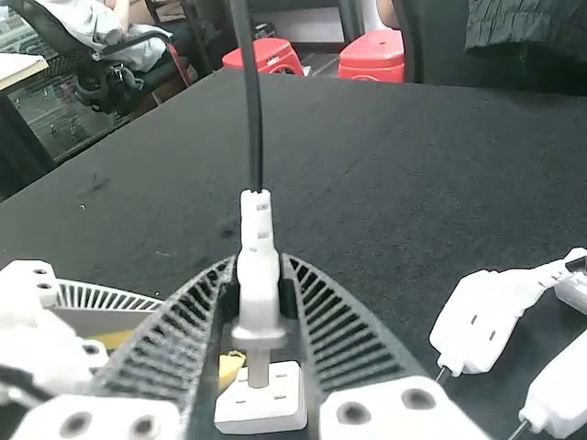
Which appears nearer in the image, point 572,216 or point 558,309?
point 558,309

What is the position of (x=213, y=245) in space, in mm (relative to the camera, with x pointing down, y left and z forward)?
(28, 67, 374)

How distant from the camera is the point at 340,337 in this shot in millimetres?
96

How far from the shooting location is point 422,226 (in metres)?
0.316

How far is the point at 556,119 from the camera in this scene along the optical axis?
1.215 ft

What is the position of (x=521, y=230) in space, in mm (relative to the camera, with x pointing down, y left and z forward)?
(11, -160, 287)

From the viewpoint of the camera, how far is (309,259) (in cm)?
32.4

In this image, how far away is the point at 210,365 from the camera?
0.095m

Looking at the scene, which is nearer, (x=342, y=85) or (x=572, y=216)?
(x=572, y=216)

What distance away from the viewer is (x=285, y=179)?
0.424 m

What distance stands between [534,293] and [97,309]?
0.690 ft

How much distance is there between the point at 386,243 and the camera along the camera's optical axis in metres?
0.314

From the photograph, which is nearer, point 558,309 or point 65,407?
point 65,407

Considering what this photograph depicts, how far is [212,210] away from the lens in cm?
41.9

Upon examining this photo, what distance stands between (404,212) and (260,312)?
241mm

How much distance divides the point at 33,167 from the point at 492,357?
5.439 ft

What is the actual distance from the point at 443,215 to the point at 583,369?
151mm

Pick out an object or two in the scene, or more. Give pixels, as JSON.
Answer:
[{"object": "thin black cord", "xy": [249, 92]}]
